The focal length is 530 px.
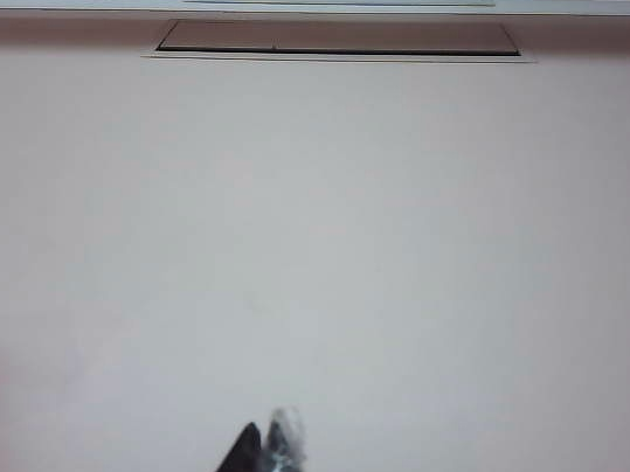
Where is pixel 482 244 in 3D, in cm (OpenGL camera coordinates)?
(9.9, -0.5, -31.6)

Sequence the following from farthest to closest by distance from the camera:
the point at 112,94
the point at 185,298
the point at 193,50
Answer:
the point at 193,50, the point at 112,94, the point at 185,298

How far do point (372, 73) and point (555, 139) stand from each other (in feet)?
0.605

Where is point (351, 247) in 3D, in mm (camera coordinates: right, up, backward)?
(21, -7, -314)

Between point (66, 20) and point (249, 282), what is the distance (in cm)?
50.7

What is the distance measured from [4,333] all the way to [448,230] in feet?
0.813

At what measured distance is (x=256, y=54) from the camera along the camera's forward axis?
1.798 ft

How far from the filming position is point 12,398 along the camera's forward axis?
0.774 feet

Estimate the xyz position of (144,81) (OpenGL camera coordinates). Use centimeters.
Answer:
(-16.0, 14.5, -49.6)

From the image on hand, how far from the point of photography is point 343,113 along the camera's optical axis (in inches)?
17.54

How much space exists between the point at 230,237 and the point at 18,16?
0.514 m

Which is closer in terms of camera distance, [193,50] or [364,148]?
[364,148]

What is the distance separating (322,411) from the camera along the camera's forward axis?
0.758 ft

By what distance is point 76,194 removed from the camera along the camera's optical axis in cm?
35.4

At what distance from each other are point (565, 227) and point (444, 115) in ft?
0.514

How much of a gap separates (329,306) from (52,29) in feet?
1.707

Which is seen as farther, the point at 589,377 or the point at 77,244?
the point at 77,244

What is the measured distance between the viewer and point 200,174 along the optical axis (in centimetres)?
37.4

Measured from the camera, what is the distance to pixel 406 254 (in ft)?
1.014

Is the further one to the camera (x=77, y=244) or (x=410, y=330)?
(x=77, y=244)

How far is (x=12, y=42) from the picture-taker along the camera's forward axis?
0.570 metres

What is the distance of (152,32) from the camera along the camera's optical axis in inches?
23.53

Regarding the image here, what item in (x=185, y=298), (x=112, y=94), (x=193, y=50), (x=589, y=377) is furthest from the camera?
(x=193, y=50)
